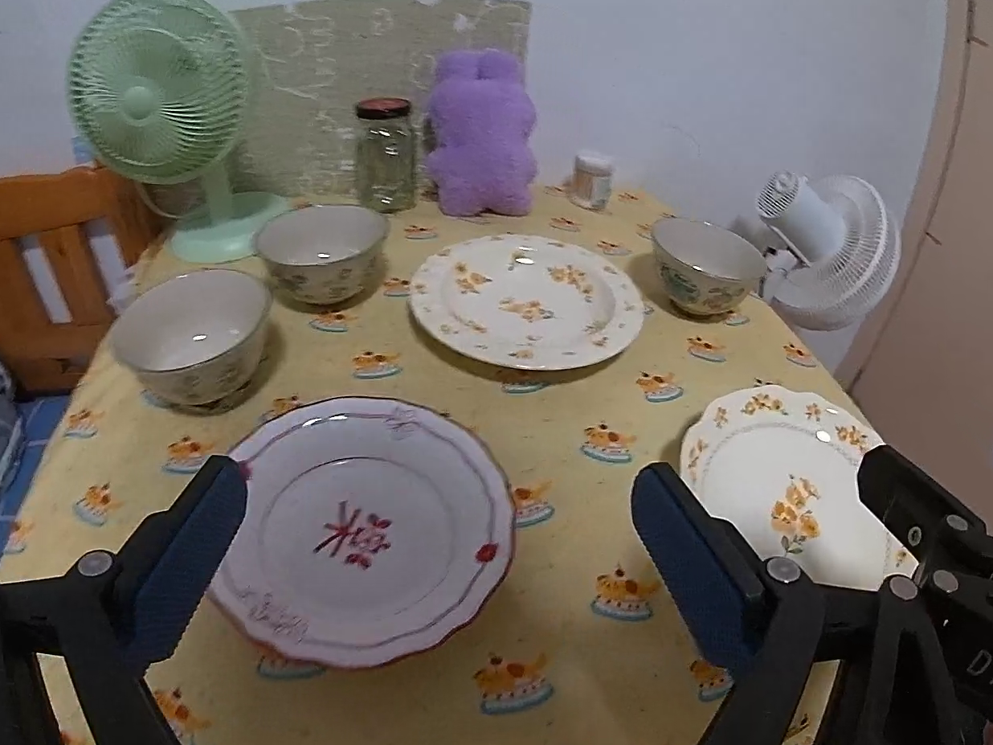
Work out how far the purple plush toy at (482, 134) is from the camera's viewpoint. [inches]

22.7 in.

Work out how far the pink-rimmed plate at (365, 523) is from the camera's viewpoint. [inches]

10.8 in.

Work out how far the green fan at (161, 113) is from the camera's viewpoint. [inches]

15.3 in.

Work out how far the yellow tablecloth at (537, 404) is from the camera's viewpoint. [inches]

14.3 in.

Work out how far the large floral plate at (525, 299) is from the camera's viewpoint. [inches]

18.4 in.

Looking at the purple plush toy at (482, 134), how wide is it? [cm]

About 12.9 cm across.

